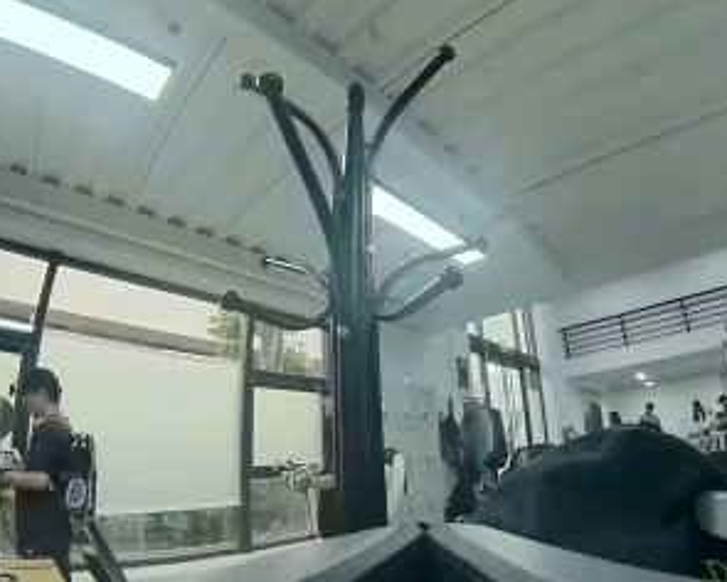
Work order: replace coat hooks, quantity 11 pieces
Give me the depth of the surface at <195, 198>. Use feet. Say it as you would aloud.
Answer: Nine feet
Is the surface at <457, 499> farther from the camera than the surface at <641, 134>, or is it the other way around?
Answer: The surface at <457, 499>
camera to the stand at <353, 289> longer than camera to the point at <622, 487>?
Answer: Yes
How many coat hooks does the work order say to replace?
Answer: The work order says to replace 11 pieces.
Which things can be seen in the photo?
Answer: There is a coat stand, ceiling lights, large windows, several people, hanging clothes, a black railing and a dark rounded object covered in cloth or something like it.
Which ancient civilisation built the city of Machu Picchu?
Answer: Machu Picchu was built by the Inca.
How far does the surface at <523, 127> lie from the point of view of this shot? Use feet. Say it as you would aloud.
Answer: Six feet
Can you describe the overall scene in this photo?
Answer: The view looks up inside a bright, high-ceilinged room with a white ribbed ceiling and rectangular lights. A dark coat stand with curved arms rises in the middle, with large windows behind it. A person in dark clothing stands at the left, and more people can be seen in the background at the right.
